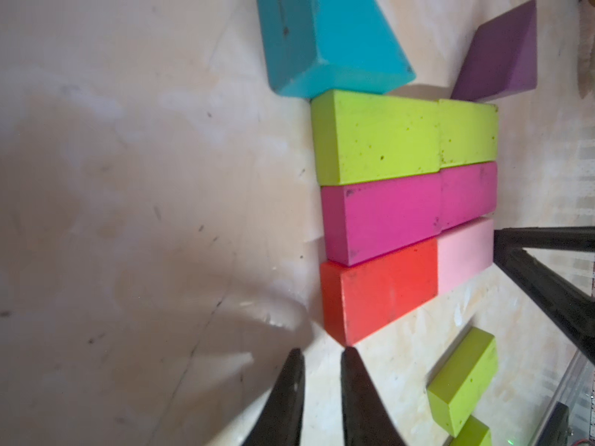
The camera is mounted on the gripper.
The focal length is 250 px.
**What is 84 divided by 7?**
12

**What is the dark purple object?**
A wedge-shaped block

**Depth reading at the purple wedge seen at (497, 58)? [millimetres] A rough figure will do. Spell it out.**
one hundred twenty millimetres

**How far is the surface at (142, 287) from the purple wedge seen at (497, 58)? [millimetres] A rough figure will do. Spell it out.**
one hundred eighty-two millimetres

**The teal wedge seen at (331, 47) is how far from the camera? [millimetres] A rough figure will do. Spell it out.**
sixty-two millimetres

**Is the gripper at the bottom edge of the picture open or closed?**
It is open, with a gap between its two tips.

**What is the distance between the camera and the pink brick seen at (463, 255)? [millimetres] A rough figure will do. Spell it out.**
one hundred twenty-eight millimetres

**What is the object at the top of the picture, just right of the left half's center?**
A teal wedge-shaped block

